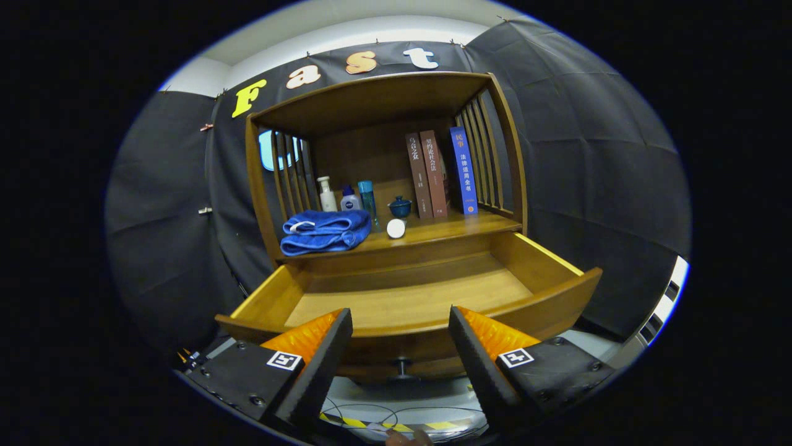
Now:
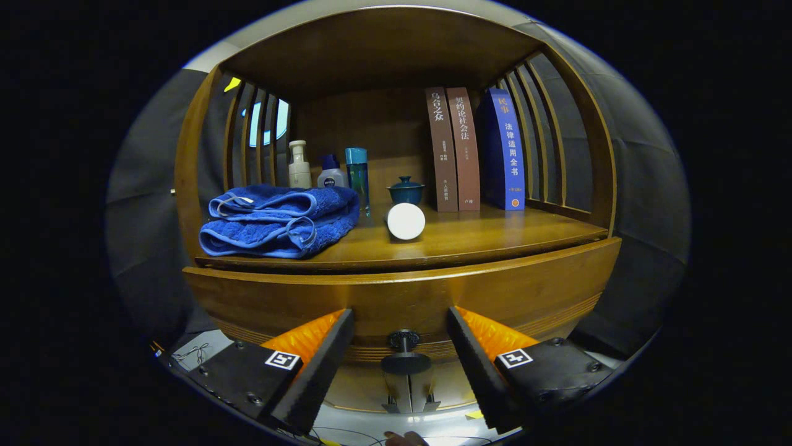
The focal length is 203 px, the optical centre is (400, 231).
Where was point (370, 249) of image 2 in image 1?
[380, 243]
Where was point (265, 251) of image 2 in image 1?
[328, 248]
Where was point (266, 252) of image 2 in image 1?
[328, 249]
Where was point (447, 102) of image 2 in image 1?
[420, 144]
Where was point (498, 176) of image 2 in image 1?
[458, 191]
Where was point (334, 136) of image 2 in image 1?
[344, 167]
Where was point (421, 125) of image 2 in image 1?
[407, 154]
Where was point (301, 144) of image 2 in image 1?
[326, 179]
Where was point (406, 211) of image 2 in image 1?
[396, 224]
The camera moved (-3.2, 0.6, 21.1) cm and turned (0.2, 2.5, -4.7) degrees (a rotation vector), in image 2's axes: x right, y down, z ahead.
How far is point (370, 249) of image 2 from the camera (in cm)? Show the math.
Match in image 1: (380, 243)
Lens distortion: small
Corrected for the turn = (380, 243) rotated by (-0.2, -2.5, 4.7) degrees = (370, 242)
Disparity in y = 242 - 249 = -7 px, too small to triangulate
Estimated depth ~ 17.8 cm
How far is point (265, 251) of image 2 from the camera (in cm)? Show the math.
Match in image 1: (328, 248)
Lens distortion: too large to triangulate
Estimated depth ~ 16.0 cm
